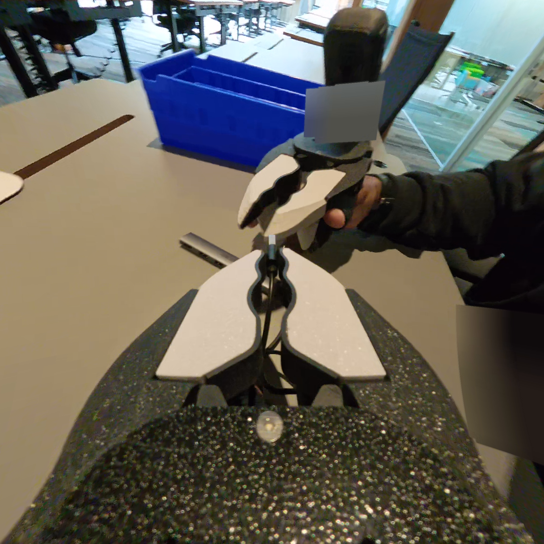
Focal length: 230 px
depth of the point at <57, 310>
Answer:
0.197 m.
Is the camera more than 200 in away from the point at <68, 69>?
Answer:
No.
